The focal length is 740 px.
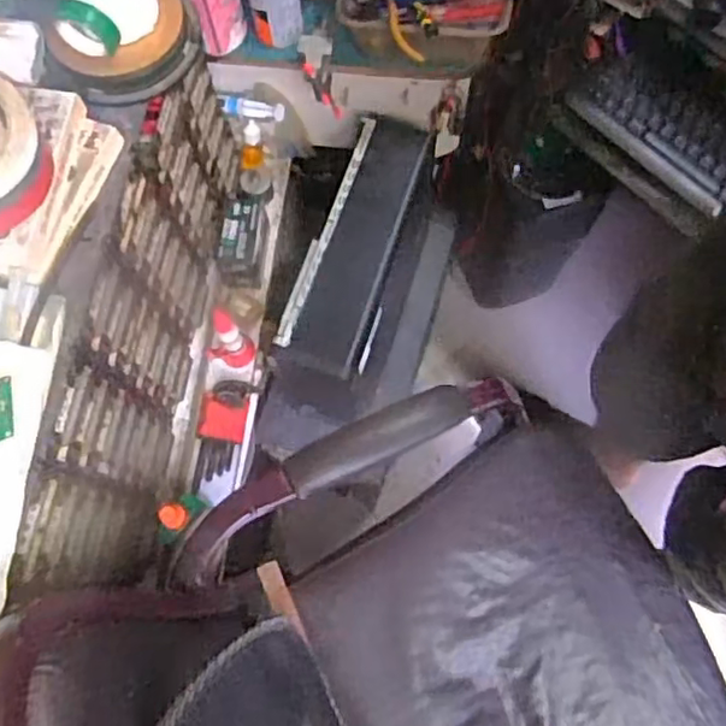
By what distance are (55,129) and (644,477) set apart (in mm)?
1114

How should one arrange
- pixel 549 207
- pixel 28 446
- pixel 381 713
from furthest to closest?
pixel 549 207, pixel 381 713, pixel 28 446

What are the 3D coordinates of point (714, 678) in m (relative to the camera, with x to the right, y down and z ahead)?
(0.414, 0.369, 0.896)

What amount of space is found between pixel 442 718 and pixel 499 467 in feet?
0.962

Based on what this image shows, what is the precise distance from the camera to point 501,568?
918 mm

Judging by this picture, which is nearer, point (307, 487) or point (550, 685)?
point (307, 487)

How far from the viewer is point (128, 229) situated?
24.93 inches

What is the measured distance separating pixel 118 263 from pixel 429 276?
1.897ft

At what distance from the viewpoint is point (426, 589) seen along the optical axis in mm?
911

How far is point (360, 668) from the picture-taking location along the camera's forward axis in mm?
883

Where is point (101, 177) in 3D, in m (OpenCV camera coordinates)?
(-0.214, -0.153, 0.600)

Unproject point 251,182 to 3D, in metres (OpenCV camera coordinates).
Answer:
(-0.142, -0.230, 0.926)

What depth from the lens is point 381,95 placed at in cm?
85.1

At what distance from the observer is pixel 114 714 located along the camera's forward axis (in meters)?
0.474

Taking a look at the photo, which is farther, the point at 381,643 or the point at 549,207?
the point at 549,207

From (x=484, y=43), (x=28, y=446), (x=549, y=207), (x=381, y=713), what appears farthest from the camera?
(x=549, y=207)

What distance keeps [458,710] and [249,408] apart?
0.415m

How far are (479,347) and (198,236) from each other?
836mm

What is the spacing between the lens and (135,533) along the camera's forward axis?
2.584 feet

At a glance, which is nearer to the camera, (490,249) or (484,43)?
(484,43)

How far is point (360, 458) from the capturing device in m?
0.756

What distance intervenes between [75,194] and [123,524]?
0.334 m

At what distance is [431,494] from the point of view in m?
0.946
